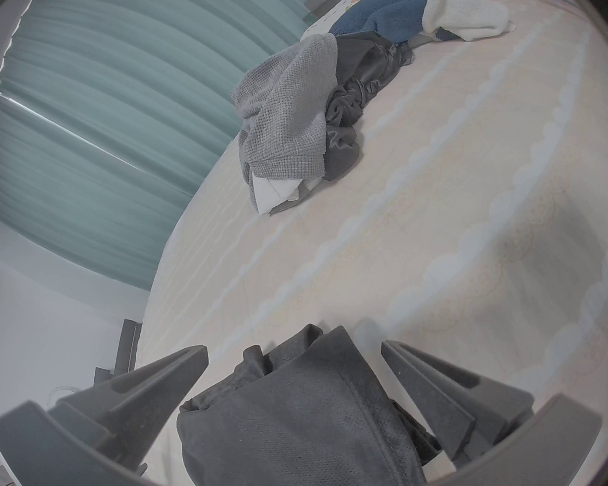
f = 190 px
Work out how far point (423, 254) is from the camera's viewpoint.
(A) 62 mm
(B) 110 mm
(C) 35 mm
Answer:
(B)
Work out how far point (293, 118) is from the camera's viewpoint.
(A) 161 mm
(B) 79 mm
(C) 39 mm
(D) 328 mm
Answer:
(A)
Work out how far point (348, 234) is from the camera's viewpoint.
(A) 158 mm
(B) 335 mm
Answer:
(A)
